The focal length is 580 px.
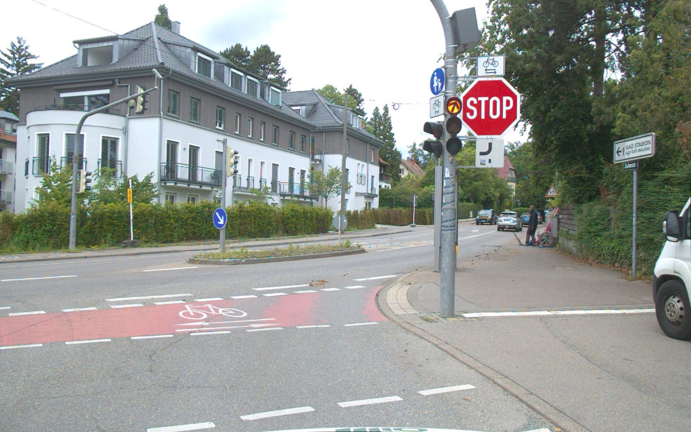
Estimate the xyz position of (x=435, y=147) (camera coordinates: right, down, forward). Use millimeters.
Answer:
(1312, -960, 9005)

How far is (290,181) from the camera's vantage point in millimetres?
50850

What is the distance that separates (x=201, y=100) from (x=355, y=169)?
26.1 m

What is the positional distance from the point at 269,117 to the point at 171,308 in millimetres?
39173

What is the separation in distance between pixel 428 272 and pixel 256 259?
5.43 meters

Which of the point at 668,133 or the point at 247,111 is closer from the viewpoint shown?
the point at 668,133

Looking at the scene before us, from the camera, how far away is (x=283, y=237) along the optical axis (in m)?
35.4

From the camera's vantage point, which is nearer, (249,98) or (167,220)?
(167,220)

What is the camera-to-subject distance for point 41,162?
34968mm

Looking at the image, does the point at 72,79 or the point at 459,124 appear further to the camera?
the point at 72,79

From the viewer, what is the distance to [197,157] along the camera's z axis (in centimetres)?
3881

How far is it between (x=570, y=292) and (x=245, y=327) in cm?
663

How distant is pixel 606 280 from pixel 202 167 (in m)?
30.7

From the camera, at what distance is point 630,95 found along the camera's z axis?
15.4 meters

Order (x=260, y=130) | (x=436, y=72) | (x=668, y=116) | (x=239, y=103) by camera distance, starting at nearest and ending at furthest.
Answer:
(x=436, y=72) < (x=668, y=116) < (x=239, y=103) < (x=260, y=130)

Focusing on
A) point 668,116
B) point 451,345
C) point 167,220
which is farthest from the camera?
point 167,220

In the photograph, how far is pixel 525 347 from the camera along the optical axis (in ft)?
22.3

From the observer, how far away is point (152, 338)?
23.0 feet

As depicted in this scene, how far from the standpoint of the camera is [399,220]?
5715 cm

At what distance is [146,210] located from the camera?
28.0 meters

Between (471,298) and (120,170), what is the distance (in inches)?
1187

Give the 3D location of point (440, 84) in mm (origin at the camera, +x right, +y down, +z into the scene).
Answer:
(1421, -1941, 9241)

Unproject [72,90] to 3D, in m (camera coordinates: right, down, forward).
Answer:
(-18.23, -7.59, 37.97)
